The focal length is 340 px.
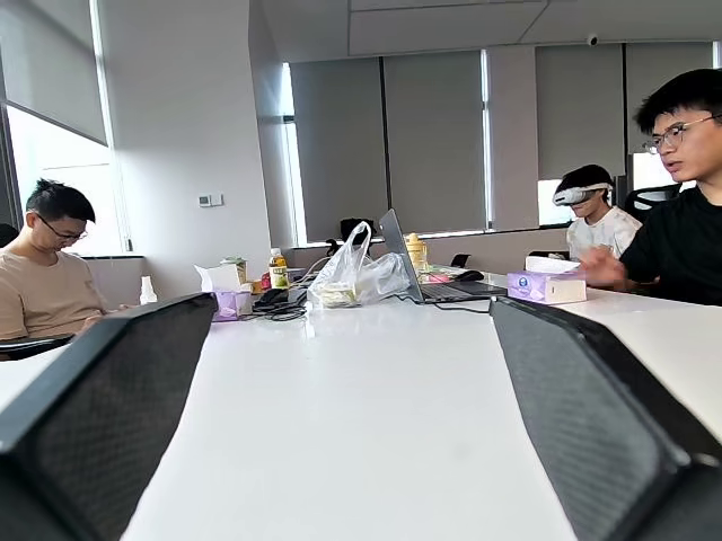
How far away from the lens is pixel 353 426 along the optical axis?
26.6 cm

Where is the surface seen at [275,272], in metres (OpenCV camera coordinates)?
(-0.288, -0.056, 1.139)

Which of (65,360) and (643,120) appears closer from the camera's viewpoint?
(65,360)

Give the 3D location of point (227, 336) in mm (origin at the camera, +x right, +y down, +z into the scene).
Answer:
(-256, 91, 650)

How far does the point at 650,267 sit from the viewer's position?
98.6 cm

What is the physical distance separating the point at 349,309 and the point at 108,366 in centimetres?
78.2

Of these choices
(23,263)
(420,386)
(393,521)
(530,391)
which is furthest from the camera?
(23,263)

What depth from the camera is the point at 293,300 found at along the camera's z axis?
992 millimetres

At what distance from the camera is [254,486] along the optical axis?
206 mm

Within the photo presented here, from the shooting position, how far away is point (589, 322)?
0.065 meters

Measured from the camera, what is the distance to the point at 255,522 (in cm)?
17.7

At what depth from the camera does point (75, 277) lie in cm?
138.0

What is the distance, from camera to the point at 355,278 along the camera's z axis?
0.895m

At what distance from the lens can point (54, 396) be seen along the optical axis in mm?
50

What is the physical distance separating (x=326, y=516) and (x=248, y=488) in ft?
0.186

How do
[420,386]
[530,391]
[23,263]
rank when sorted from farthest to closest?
[23,263]
[420,386]
[530,391]

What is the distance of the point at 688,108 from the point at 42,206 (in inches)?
75.81

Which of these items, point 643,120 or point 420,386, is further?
point 643,120

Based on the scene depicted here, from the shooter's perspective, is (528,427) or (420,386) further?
(420,386)

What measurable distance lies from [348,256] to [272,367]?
491 mm

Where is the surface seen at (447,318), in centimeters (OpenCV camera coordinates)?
(16.1, 5.6, 64.0)

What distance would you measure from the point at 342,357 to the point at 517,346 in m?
0.381

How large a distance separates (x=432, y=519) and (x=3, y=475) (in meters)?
0.175
